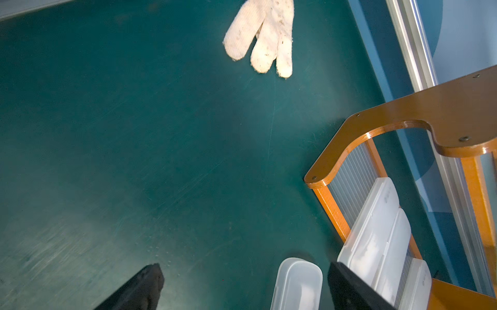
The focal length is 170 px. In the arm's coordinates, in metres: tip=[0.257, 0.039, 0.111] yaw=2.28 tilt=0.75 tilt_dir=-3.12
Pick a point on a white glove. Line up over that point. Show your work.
White glove: at (271, 13)
Spot straight below the gripper: (196, 227)
Error right in the picture ≈ 0.090 m
Error up in the picture ≈ 0.256 m
Picture right, in the arm's axes = (cos(yaw), sin(yaw)) = (cos(2.28), sin(2.28)) = (-0.651, 0.759)
Picture up, in the arm's axes = (-sin(yaw), cos(yaw)) = (-0.759, -0.651)
Move = error right × picture right + error up × picture up = 0.090 × (-0.651, 0.759) + 0.256 × (-0.759, -0.651) = (-0.253, -0.098) m
Target = tip + move = (0.257, 0.039) + (-0.253, -0.098) = (0.004, -0.059) m
Length of the move = √((-0.253)² + (-0.098)²) = 0.271 m
Lined up before the move (within 0.02 m)? 0.271 ≥ 0.02, so no
